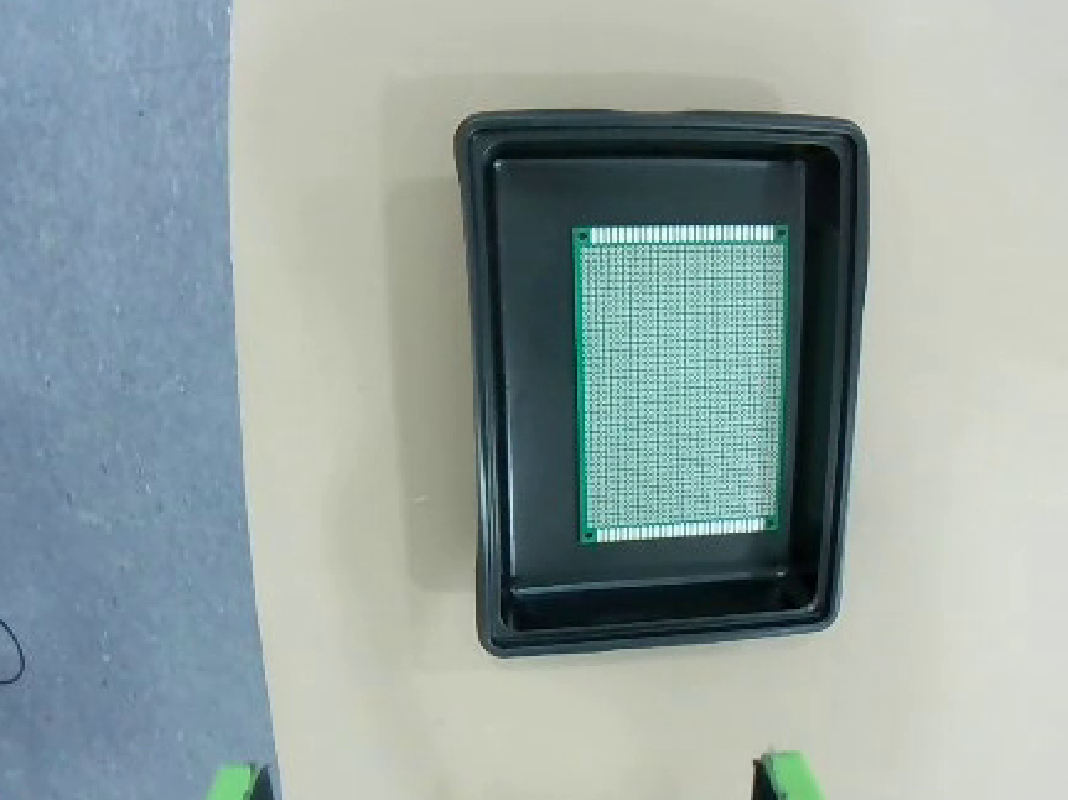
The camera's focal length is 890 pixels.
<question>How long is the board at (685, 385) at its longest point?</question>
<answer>11.9 centimetres</answer>
